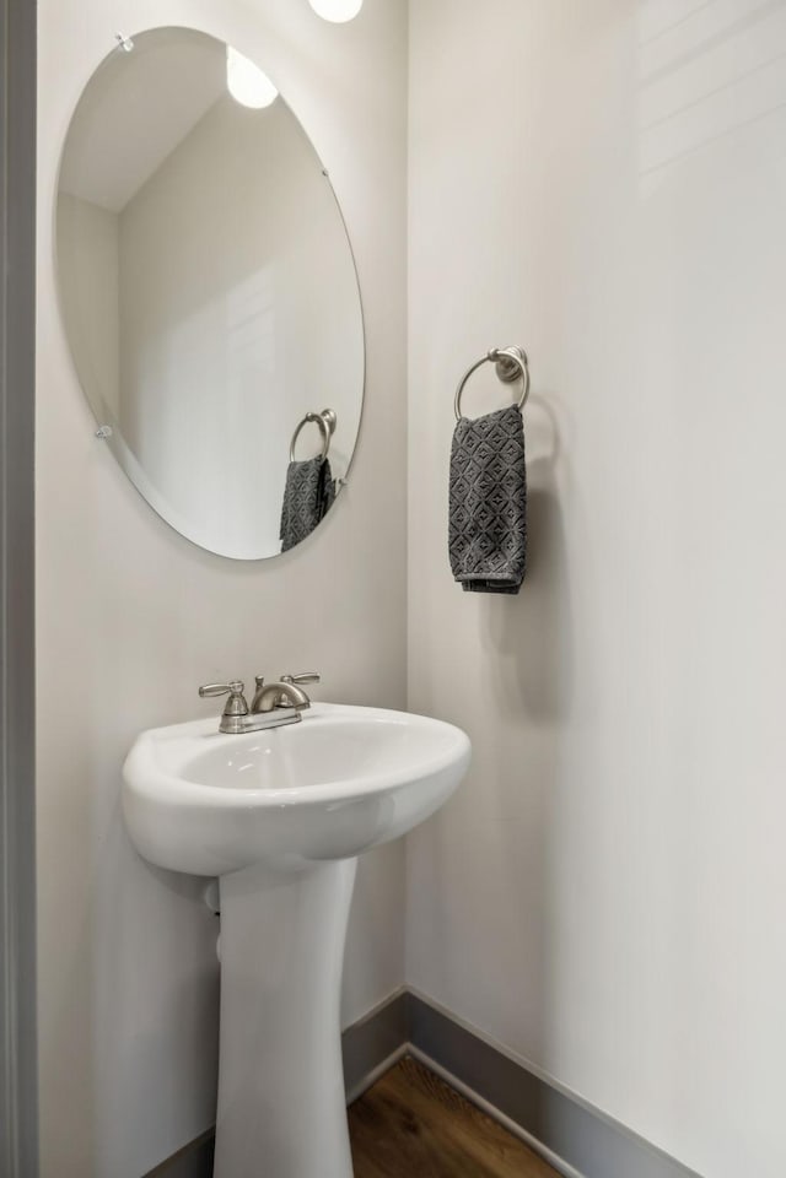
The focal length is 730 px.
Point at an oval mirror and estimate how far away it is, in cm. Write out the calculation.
Location: (208, 293)
Edges: (156, 32), (263, 555)
Size in the image = √((263 − 156)² + (555 − 32)²) = 534 px
Physical size ≈ 89.2 cm
Depth = focal length × physical size ÷ size in the image = 730 × 89.2 ÷ 534 = 121.9 cm
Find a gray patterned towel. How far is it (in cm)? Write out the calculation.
Location: (488, 503)
Edges: (488, 592), (490, 415)
Size in the image = √((490 − 488)² + (592 − 415)²) = 177 px
Physical size ≈ 30.3 cm
Depth = focal length × physical size ÷ size in the image = 730 × 30.3 ÷ 177 = 125.0 cm
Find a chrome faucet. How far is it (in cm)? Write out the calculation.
Location: (263, 703)
Edges: (203, 698), (318, 681)
Size in the image = √((318 − 203)² + (698 − 681)²) = 116 px
Physical size ≈ 19.0 cm
Depth = focal length × physical size ÷ size in the image = 730 × 19.0 ÷ 116 = 119.6 cm
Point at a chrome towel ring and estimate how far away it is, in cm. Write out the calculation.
Location: (504, 371)
Edges: (456, 395), (526, 360)
Size in the image = √((526 − 456)² + (395 − 360)²) = 78 px
Physical size ≈ 14.0 cm
Depth = focal length × physical size ÷ size in the image = 730 × 14.0 ÷ 78 = 131.0 cm
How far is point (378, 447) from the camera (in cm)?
150.5
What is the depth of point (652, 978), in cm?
115.3
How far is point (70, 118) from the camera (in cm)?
104.6
